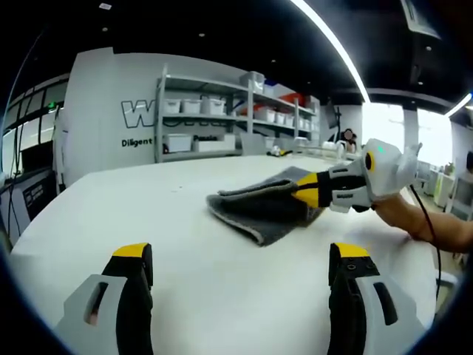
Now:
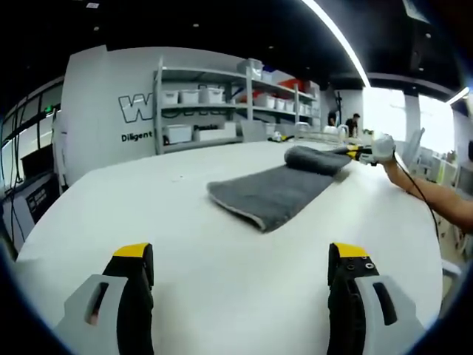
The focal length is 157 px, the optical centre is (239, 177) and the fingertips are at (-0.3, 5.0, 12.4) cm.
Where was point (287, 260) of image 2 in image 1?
[285, 272]
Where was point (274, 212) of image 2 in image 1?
[272, 227]
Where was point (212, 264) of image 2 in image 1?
[211, 273]
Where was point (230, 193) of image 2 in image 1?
[229, 206]
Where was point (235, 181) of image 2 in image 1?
[234, 194]
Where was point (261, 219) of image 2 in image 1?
[260, 232]
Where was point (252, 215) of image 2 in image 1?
[250, 229]
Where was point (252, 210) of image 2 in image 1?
[250, 224]
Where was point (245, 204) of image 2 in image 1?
[244, 217]
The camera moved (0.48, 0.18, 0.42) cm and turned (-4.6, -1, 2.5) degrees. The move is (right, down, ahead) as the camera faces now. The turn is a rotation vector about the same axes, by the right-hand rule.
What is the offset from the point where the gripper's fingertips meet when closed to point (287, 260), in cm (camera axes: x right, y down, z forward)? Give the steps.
Match in image 1: (285, 272)
Lens distortion: too large to triangulate
Estimated depth ≈ 14.2 cm
Right of the camera ≈ 5.0 cm
Down from the camera ≈ 8.7 cm
From the fingertips = (right, down, depth) - fingertips = (5.0, 8.7, 14.2) - (-0.3, 5.0, 12.4) = (5.3, 3.7, 1.8) cm
Is that point where the fingertips would close? no
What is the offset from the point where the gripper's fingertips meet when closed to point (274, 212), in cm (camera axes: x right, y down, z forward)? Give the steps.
Match in image 1: (272, 227)
Lens distortion: small
Without the rotation = (272, 227) rotated by (4.6, 1, -2.5) degrees = (276, 212)
Disparity in x = 276 - 274 = 2 px, too small to triangulate
Estimated depth ≈ 21.5 cm
Right of the camera ≈ 4.9 cm
Down from the camera ≈ 5.1 cm
From the fingertips = (right, down, depth) - fingertips = (4.9, 5.1, 21.5) - (-0.3, 5.0, 12.4) = (5.2, 0.1, 9.1) cm
Is that point where the fingertips would close? no
